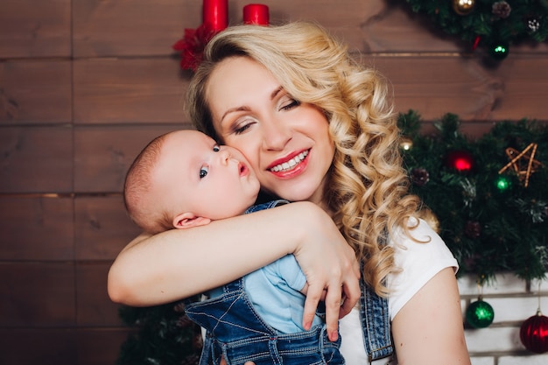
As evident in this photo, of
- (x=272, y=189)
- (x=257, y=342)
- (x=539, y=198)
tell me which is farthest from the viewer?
(x=539, y=198)

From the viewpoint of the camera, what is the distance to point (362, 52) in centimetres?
238

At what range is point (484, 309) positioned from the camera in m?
2.06

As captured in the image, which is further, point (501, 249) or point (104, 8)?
point (104, 8)

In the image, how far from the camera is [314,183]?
1447 mm

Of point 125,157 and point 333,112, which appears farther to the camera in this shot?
point 125,157

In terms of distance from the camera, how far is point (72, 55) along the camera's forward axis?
2.42m

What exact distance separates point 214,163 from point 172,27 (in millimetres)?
1231

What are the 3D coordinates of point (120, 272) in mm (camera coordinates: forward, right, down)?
(1260, -336, 197)

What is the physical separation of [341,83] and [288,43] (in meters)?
0.18

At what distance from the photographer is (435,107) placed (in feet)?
7.86

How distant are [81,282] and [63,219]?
0.29 meters

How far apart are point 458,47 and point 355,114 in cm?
100

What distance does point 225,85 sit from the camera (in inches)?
59.5

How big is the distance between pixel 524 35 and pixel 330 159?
3.93ft

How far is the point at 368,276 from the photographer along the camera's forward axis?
139 centimetres

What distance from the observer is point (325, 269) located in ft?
3.87

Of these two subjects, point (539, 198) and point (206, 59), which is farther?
point (539, 198)

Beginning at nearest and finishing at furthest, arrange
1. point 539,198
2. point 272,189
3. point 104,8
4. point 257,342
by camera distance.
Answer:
point 257,342, point 272,189, point 539,198, point 104,8

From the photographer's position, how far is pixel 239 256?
116cm

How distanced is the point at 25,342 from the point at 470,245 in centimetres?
193

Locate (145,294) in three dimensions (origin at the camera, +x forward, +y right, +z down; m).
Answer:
(1.22, -0.27, 0.24)

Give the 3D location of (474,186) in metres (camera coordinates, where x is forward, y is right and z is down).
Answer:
(1.95, 0.68, 0.01)
